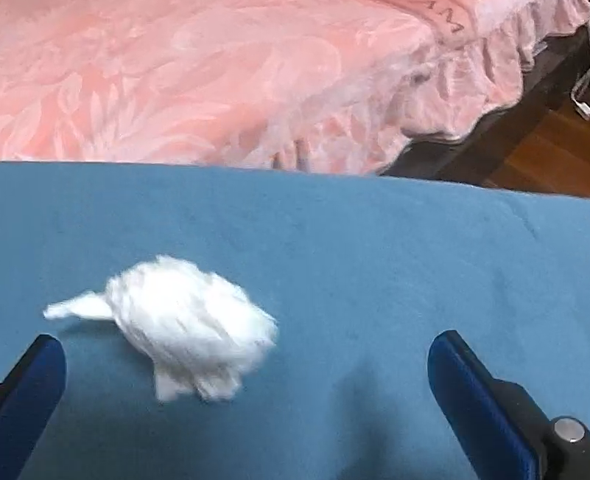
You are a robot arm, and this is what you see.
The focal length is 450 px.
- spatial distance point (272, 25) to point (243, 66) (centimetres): 12
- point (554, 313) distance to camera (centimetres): 17
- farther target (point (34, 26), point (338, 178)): point (34, 26)
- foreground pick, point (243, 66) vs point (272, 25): point (243, 66)
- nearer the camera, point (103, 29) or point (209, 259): point (209, 259)
